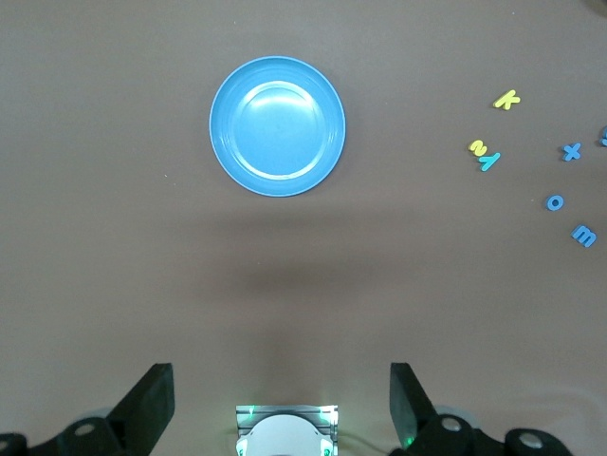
How far to the left or right of where the gripper is pointing is the blue plate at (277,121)?
A. right 3.4 centimetres
B. left 3.4 centimetres
B. left 3.4 centimetres
how far forward along the approach axis is the blue plate relative to the finger tips
A. 40.1 centimetres
B. 60.3 centimetres
A. 40.1 centimetres
In image space from the wrist cam, does the gripper go up or down toward the blue plate?
A. down
B. up
B. up
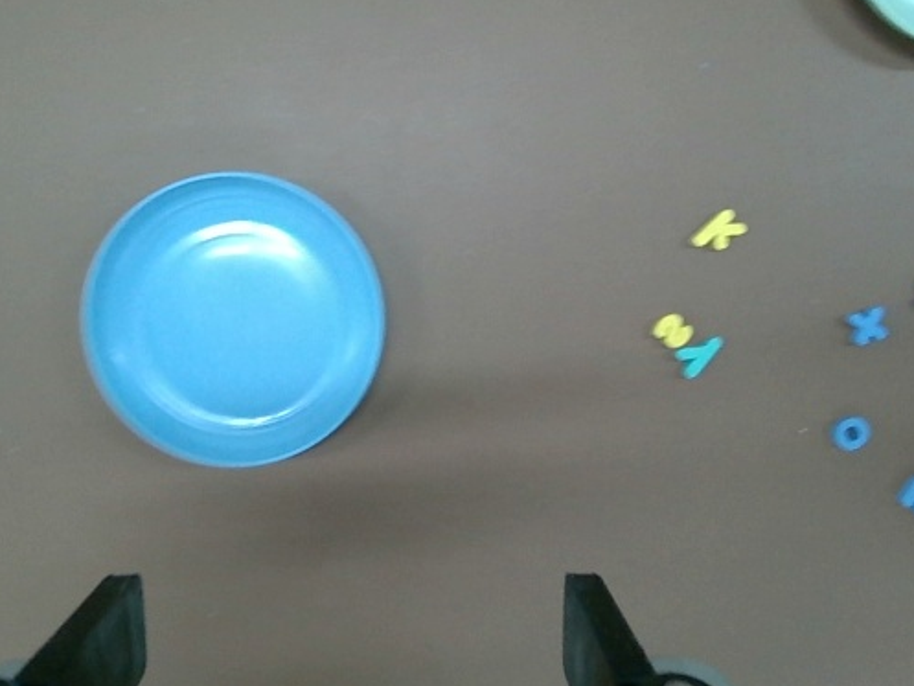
How far to the left or right of where the gripper is pointing is the blue plate at (234,298)?
A. left 10.5 centimetres
B. right 10.5 centimetres
A. left 10.5 centimetres
how far forward along the approach axis is the blue plate at (234,298) relative to the finger tips
A. 15.5 centimetres
B. 33.2 centimetres
B. 33.2 centimetres
In image space from the wrist cam, does the gripper go up or down toward the blue plate at (234,298)?
A. down
B. up
B. up
